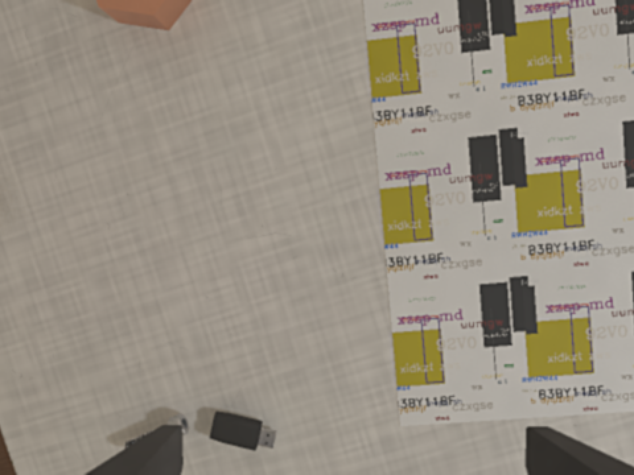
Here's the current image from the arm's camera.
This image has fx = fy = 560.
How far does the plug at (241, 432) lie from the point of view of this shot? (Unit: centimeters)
Roughly 24.0 cm.

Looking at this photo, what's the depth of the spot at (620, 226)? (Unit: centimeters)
Roughly 23.3 cm.

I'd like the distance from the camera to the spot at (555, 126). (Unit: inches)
The spot at (555, 126) sits about 9.1 in away.

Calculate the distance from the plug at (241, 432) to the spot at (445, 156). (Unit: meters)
Approximately 0.147 m.

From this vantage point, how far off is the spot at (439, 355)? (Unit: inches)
Estimated at 9.4 in.

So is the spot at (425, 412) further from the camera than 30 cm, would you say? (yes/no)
no

